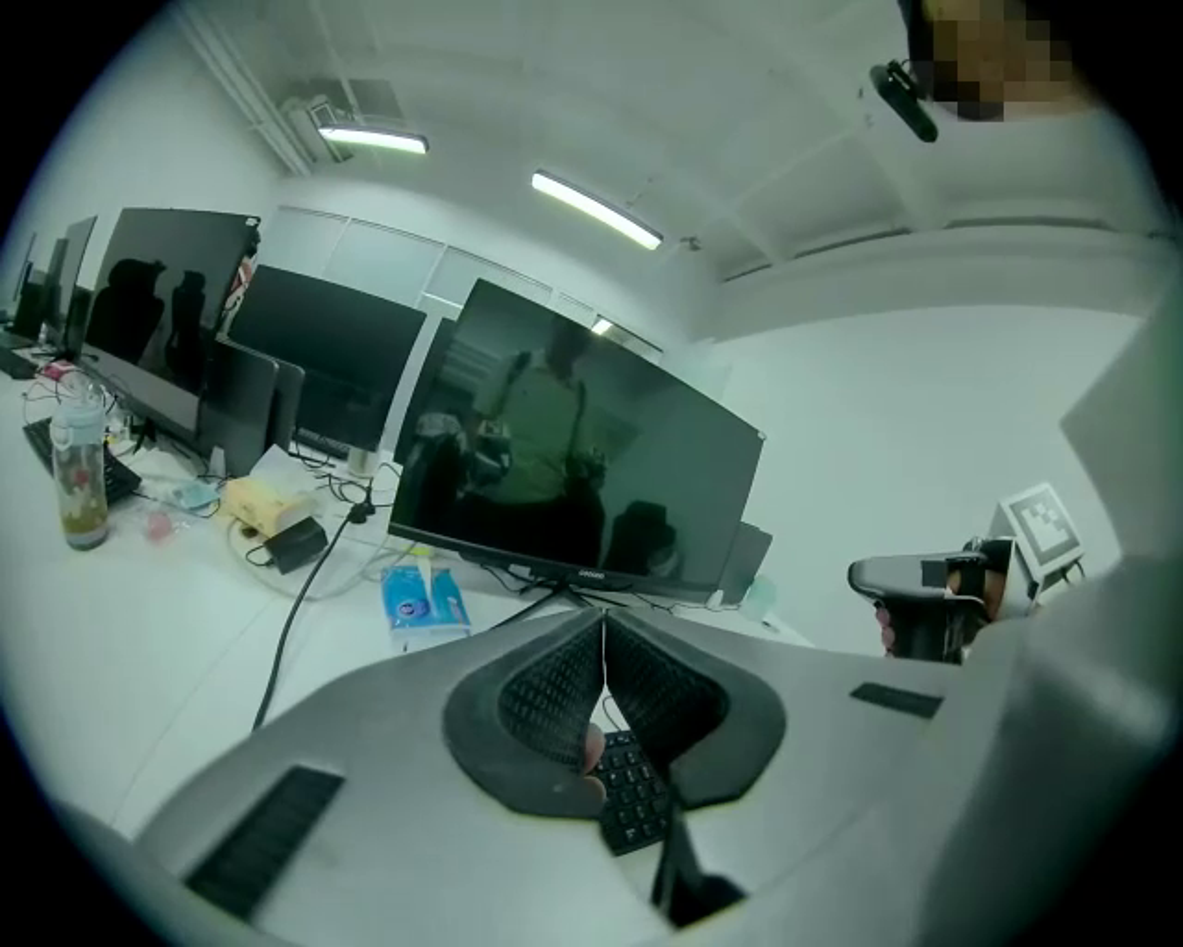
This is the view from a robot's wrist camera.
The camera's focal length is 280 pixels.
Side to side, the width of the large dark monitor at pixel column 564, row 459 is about 14.5 inches.
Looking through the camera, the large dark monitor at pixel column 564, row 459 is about 15.6 inches away.
